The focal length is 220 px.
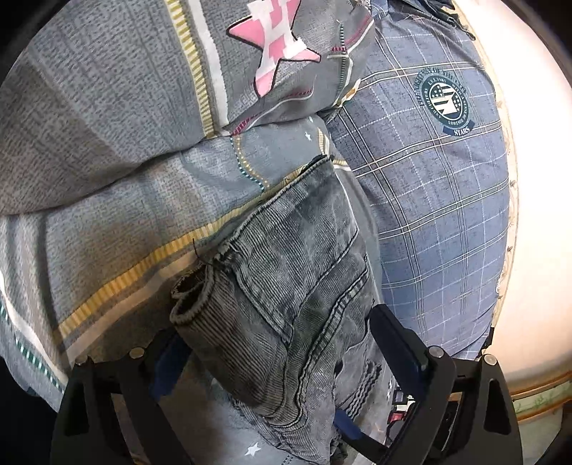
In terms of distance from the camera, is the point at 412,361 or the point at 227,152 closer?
the point at 412,361

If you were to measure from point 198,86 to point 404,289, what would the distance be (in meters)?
0.618

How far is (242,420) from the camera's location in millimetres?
123

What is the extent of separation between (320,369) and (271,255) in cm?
9.1

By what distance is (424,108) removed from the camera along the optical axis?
0.312 metres

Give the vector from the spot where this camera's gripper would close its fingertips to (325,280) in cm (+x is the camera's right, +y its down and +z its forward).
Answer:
(3.0, -0.9, 2.8)

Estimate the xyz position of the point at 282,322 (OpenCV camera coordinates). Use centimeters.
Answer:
(-0.2, 4.3, 11.8)

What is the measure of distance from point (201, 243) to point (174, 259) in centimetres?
2.0

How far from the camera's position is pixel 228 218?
0.444ft

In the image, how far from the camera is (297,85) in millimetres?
140

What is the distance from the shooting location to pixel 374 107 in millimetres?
334

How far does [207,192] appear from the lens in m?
0.125

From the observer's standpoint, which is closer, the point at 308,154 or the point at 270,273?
the point at 270,273

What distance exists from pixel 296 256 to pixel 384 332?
0.072 metres

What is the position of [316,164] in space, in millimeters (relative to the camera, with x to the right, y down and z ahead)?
(24, -63, 162)

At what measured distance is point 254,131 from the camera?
0.183 meters

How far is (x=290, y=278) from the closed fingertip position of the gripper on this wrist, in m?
0.015

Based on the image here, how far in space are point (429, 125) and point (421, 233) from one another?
0.245 meters

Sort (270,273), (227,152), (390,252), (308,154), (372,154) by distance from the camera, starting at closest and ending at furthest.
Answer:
(270,273) → (227,152) → (308,154) → (372,154) → (390,252)

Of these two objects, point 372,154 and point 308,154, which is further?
point 372,154

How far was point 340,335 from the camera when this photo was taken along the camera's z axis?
158mm

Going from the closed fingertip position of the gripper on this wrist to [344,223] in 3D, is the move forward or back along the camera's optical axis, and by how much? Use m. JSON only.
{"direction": "forward", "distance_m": 0.040}

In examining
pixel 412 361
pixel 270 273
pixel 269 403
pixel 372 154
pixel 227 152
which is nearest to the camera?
pixel 412 361

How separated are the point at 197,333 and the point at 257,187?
0.395 feet

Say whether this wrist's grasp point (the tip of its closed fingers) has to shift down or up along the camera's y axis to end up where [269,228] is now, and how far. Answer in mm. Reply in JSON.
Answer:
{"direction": "up", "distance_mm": 45}

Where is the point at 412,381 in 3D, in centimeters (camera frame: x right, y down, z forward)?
(4.7, 5.0, 6.0)

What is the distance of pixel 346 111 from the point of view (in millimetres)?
356
